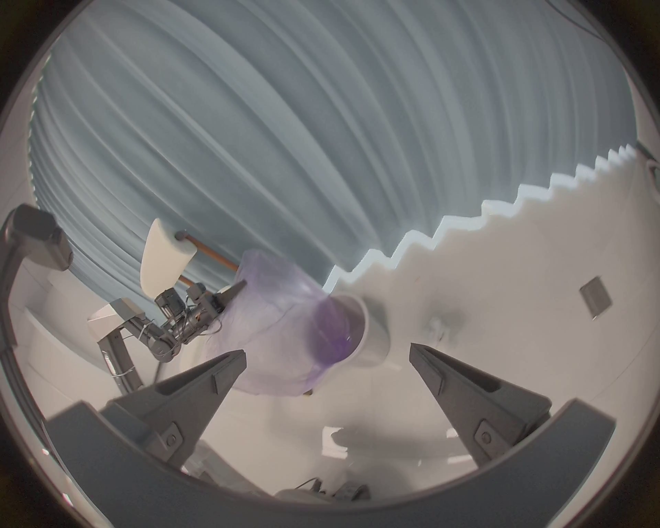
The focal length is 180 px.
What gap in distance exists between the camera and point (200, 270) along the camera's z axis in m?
0.827

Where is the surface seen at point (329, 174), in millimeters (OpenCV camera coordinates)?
(0, -287, 533)

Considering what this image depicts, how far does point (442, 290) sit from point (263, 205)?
2.465 feet

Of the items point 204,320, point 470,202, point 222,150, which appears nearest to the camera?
point 204,320

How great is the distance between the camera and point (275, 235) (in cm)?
73.2

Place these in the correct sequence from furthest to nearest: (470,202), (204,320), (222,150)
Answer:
(470,202) → (222,150) → (204,320)

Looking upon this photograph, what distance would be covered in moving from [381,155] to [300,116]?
257mm

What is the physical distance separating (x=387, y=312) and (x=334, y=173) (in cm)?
52.4

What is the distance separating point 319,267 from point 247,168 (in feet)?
1.783

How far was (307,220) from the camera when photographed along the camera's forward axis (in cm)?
66.8

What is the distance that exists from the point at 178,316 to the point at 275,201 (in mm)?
454

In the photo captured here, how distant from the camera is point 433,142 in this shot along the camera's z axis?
427 mm

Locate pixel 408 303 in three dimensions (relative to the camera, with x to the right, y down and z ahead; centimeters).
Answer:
(28.9, 14.0, 61.2)

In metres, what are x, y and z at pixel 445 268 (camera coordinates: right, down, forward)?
(0.436, 0.014, 0.595)

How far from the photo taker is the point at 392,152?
1.521ft

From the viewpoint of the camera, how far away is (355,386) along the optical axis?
0.535 m

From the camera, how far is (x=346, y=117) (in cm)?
39.0

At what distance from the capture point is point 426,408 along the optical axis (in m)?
0.382

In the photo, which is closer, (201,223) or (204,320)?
(204,320)

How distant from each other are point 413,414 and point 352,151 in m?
0.795

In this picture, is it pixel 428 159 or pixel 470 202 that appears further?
pixel 470 202

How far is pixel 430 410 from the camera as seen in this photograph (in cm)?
37.3
